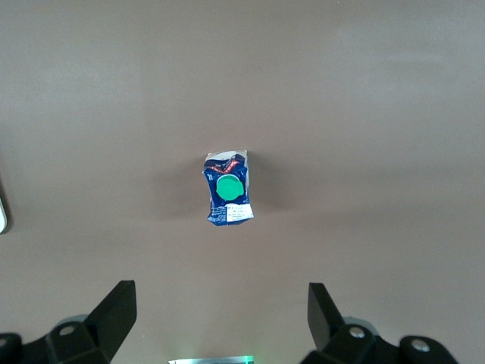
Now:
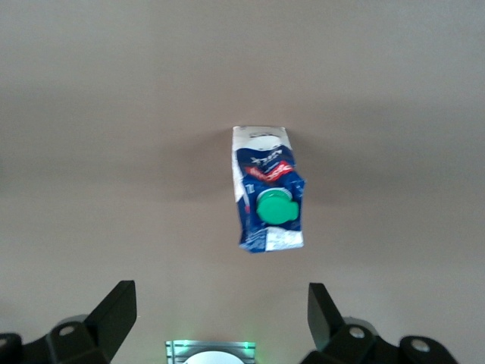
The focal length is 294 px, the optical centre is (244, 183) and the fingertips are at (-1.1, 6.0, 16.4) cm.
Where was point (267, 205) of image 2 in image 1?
[221, 186]
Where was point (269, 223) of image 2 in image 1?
[226, 201]
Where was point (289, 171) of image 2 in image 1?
[236, 163]
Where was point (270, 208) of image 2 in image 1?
[224, 188]
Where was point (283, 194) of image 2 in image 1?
[232, 177]
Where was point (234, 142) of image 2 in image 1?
[205, 160]
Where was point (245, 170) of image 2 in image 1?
[206, 167]
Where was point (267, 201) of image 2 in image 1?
[221, 182]
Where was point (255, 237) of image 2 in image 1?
[218, 212]
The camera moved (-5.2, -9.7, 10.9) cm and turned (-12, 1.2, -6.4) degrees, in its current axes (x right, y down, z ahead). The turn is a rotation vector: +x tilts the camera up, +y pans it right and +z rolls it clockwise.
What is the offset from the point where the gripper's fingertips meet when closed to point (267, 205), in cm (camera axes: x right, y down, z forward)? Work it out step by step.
In image 1: (221, 186)
Lens distortion: small
Without the rotation = (221, 186) rotated by (12, -1.2, 6.4) degrees = (218, 121)
Shift in y = 121 - 205 = -84 px
Pixels from centre = 121 - 183 = -62 px
Depth = (focal length * move down - pixels from centre * move ahead) / shift = (294 * (-9.7) - (-62) * 10.9) / (-84) = (-2851.8 - (-675.8)) / (-84) = -2176 / (-84) = 25.9 cm
Right of the camera = (x - centre x) * depth / focal length = (267 - 244) * 25.9 / 294 = 2.0 cm
Down from the camera = (y - centre y) * depth / focal length = (205 - 183) * 25.9 / 294 = 1.9 cm
Offset = (right, down, depth) - fingertips = (2.0, 1.9, 25.9) - (-1.1, 6.0, 16.4) = (3.1, -4.1, 9.5) cm
Between the fingers? no
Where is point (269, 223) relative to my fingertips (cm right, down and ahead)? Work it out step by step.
In image 1: (226, 201)
Lens distortion: small
Without the rotation = (226, 201) rotated by (12, -1.2, 6.4) degrees = (221, 137)
Shift in y = 137 - 223 = -86 px
Pixels from centre = 137 - 183 = -46 px
Depth = (focal length * move down - pixels from centre * move ahead) / shift = (294 * (-9.7) - (-46) * 10.9) / (-86) = (-2851.8 - (-501.4)) / (-86) = -2350.4 / (-86) = 27.3 cm
Right of the camera = (x - centre x) * depth / focal length = (269 - 244) * 27.3 / 294 = 2.3 cm
Down from the camera = (y - centre y) * depth / focal length = (223 - 183) * 27.3 / 294 = 3.7 cm
Offset = (right, down, depth) - fingertips = (2.3, 3.7, 27.3) - (-1.1, 6.0, 16.4) = (3.4, -2.3, 10.9) cm
Between the fingers? no
